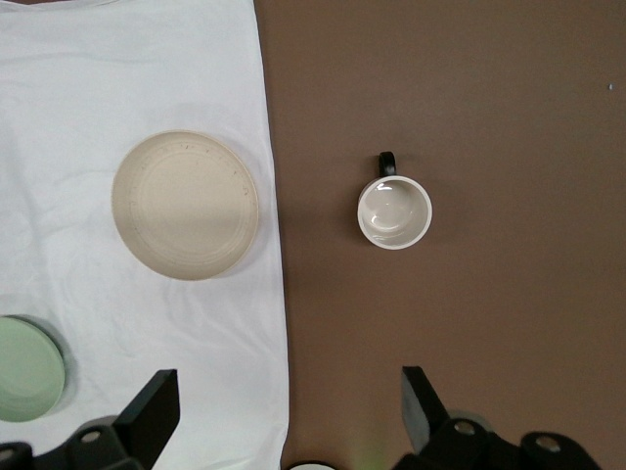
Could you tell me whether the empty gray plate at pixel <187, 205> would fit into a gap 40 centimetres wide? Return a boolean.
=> true
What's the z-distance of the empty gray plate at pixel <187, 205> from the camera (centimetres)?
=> 57.8 centimetres
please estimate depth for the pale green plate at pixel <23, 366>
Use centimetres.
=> 65.7 centimetres
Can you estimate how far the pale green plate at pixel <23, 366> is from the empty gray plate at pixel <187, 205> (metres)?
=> 0.426 metres
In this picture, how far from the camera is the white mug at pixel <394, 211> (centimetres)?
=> 56.7 centimetres
